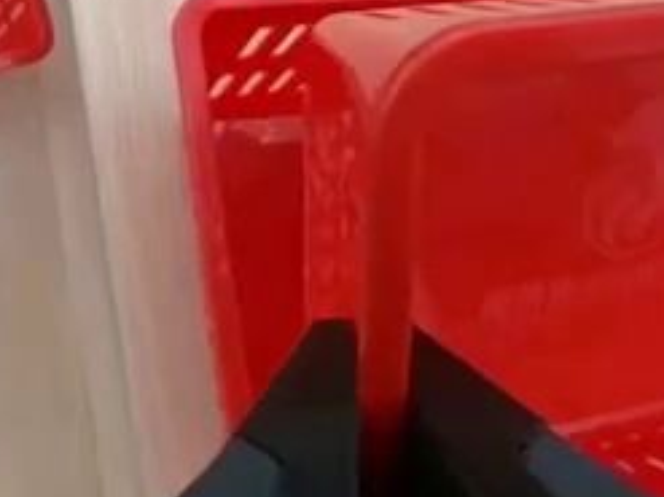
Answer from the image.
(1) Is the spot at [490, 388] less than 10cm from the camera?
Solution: Yes.
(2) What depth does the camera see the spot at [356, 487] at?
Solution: 6.7cm.
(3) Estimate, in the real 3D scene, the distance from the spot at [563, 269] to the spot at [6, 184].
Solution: 21.6cm.
